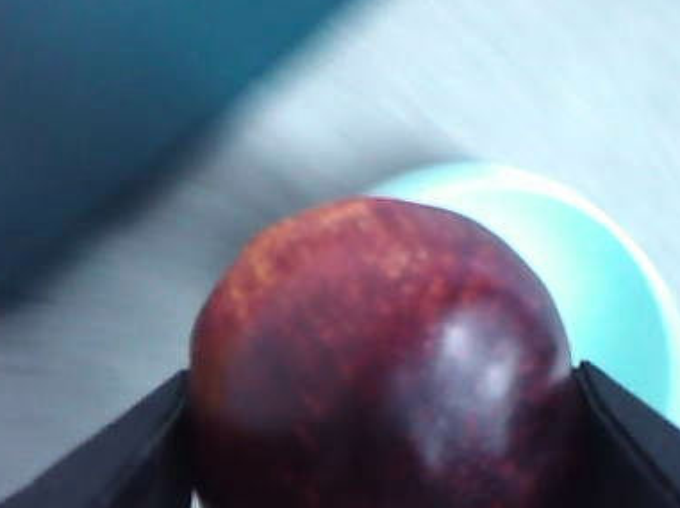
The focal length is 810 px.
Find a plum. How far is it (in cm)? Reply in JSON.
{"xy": [386, 409], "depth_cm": 9.4}
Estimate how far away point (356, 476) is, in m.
0.093
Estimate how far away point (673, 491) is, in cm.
8.5
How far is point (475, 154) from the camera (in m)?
0.314
